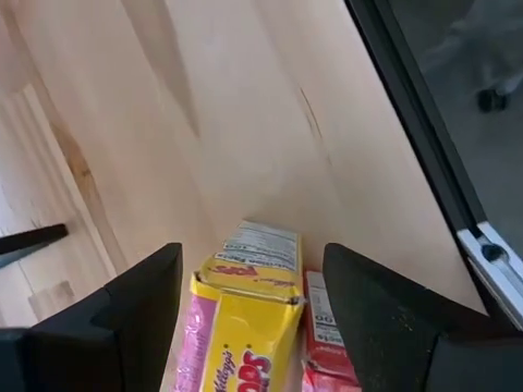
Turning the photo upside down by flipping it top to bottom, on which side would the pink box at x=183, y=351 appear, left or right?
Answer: left
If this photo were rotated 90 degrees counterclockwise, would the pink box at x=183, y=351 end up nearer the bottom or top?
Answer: bottom
